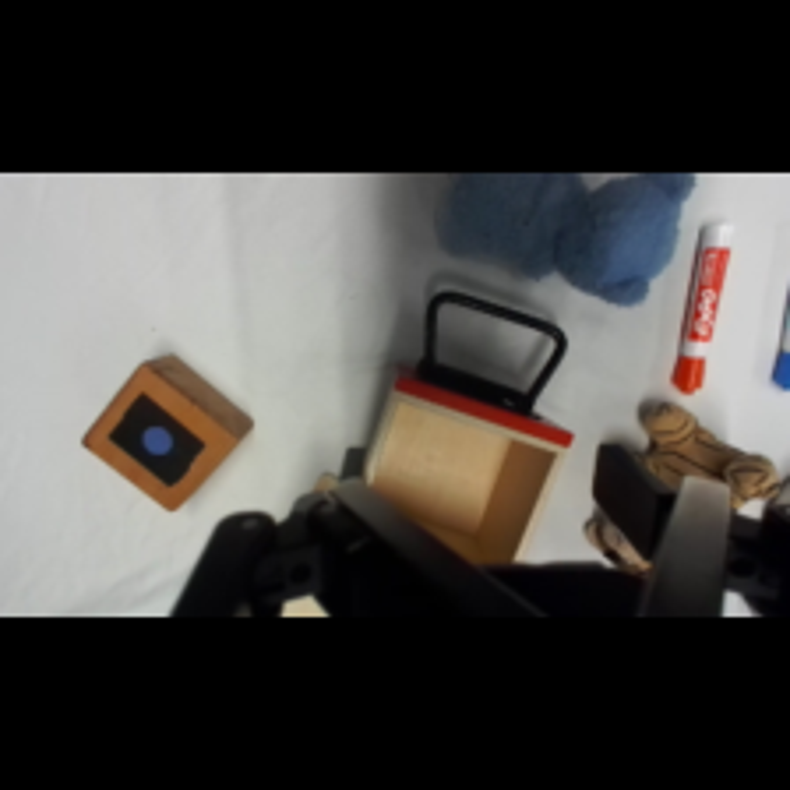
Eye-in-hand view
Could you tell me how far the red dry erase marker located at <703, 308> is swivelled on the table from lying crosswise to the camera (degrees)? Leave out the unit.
89
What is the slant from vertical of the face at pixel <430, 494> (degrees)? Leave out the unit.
87
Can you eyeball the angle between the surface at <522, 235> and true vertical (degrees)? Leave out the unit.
64
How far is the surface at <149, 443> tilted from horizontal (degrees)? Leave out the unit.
0
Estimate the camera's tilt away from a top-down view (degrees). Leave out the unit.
13
